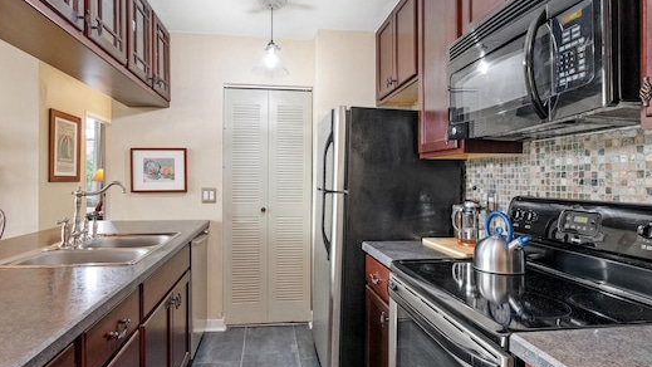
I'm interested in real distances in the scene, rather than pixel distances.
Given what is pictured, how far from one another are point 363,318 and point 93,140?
3974 millimetres

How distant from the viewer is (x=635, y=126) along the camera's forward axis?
1.19 m

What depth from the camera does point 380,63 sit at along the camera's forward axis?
283 cm

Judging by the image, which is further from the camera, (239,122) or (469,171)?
(239,122)

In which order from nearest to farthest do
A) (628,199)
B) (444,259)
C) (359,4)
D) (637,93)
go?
(637,93)
(628,199)
(444,259)
(359,4)

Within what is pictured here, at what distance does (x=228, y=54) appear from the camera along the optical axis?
9.98 feet

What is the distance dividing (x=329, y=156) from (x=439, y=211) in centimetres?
71

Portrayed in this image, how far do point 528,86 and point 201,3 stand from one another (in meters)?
2.21

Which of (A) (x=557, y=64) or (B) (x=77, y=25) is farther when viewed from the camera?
(B) (x=77, y=25)

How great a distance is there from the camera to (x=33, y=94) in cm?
302

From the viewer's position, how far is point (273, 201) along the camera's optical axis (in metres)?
3.13

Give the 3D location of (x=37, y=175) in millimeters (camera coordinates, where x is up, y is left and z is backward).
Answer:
(70, 2400, -3019)

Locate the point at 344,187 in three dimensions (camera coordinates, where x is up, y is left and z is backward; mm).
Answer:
(-22, -102, -2088)

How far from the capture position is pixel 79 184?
11.7 ft

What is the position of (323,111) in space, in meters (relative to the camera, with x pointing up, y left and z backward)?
(0.57, 0.02, -2.95)

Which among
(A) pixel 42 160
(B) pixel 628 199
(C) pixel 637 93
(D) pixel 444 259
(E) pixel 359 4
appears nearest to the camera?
(C) pixel 637 93

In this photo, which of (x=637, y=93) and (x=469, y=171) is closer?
(x=637, y=93)

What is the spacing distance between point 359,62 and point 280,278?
1.89 metres

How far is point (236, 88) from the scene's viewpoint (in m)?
3.08

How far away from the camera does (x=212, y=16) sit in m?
2.70

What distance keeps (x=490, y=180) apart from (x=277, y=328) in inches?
81.3

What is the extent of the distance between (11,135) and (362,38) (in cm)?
299

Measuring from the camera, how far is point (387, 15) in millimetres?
2669
